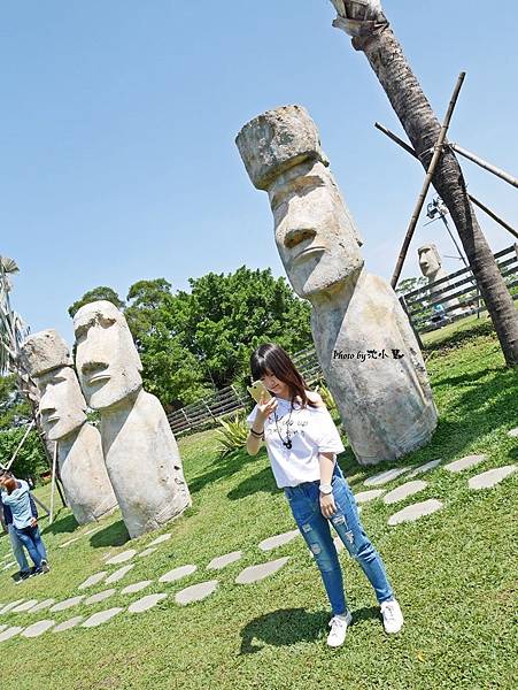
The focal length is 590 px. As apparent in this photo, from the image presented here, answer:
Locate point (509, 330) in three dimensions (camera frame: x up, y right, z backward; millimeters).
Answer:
(173, 3011, -7055)

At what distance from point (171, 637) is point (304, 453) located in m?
1.80

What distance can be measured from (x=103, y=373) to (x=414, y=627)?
5.19 meters

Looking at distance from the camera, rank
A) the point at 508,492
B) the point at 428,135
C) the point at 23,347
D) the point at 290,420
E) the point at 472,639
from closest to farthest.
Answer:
the point at 472,639 < the point at 290,420 < the point at 508,492 < the point at 428,135 < the point at 23,347

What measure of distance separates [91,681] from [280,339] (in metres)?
19.1

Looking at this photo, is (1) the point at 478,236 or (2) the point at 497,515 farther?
(1) the point at 478,236

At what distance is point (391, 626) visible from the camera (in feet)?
9.13

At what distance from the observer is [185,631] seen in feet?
12.5

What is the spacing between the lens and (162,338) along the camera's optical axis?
78.7 feet

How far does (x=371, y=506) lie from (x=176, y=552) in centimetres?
225

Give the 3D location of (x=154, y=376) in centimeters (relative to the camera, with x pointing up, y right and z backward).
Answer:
(-127, -421, -2361)

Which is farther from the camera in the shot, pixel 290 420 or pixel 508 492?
pixel 508 492

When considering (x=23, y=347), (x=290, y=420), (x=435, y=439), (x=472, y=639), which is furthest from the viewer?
(x=23, y=347)

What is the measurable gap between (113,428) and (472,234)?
5.02 m

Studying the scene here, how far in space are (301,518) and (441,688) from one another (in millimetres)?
999

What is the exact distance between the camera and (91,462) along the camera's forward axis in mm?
9922

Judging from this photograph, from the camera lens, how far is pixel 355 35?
23.7 ft

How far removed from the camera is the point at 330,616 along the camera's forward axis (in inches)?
125

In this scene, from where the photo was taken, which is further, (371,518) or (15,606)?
(15,606)

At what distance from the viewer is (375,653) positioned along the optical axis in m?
2.68

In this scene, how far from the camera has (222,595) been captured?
4203mm

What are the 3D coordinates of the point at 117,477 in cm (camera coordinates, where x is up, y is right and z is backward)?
(-161, -171, -712)

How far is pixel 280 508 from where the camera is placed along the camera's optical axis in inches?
223
